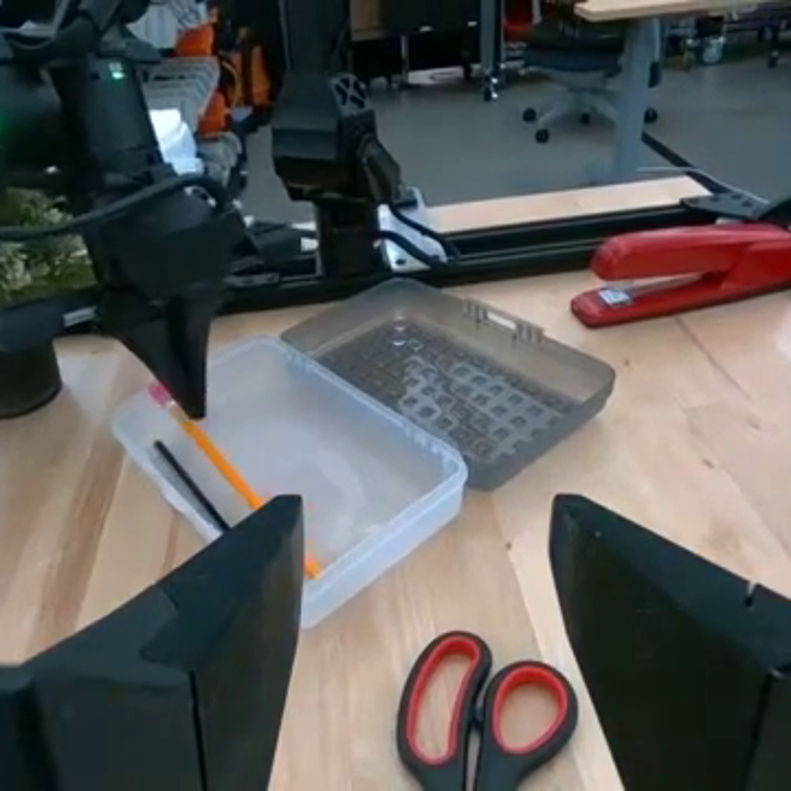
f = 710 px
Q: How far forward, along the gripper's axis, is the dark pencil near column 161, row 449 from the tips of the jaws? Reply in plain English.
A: The along-axis distance from the fingertips to the dark pencil near column 161, row 449 works out to 338 mm.
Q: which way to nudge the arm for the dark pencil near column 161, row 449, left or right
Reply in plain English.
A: Relative to my fingers, the dark pencil near column 161, row 449 is on my left.
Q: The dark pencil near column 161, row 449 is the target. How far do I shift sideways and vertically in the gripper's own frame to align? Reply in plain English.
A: The alignment correction needed for the dark pencil near column 161, row 449 in the gripper's own frame is 142 mm to the left and 143 mm down.
